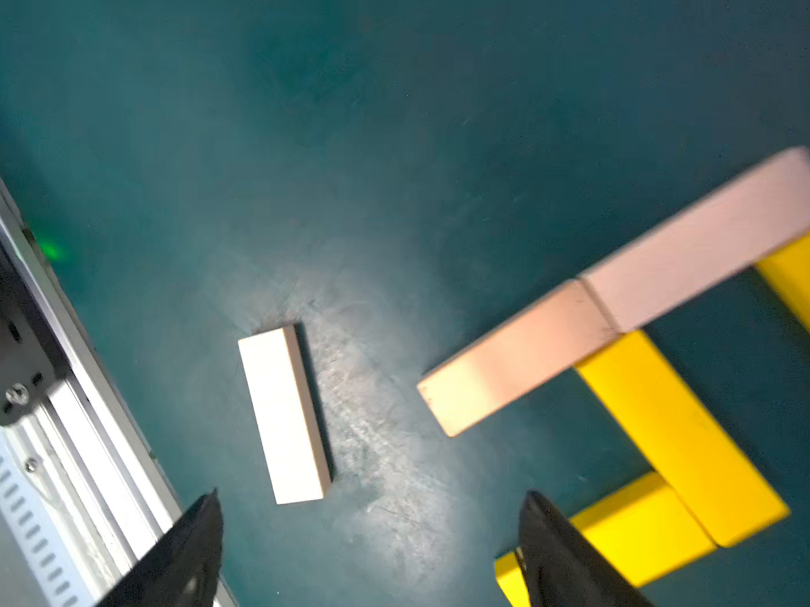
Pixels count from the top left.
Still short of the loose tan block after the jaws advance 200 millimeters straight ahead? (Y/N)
N
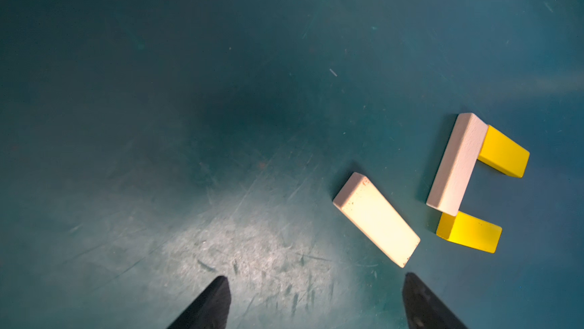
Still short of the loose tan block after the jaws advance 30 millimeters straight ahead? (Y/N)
Y
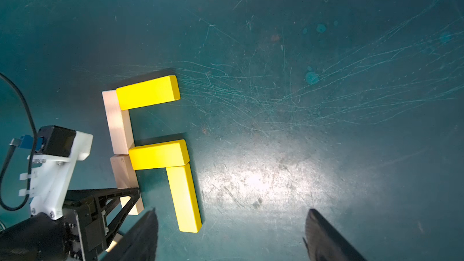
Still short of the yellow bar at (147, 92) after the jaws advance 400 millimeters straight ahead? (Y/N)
N
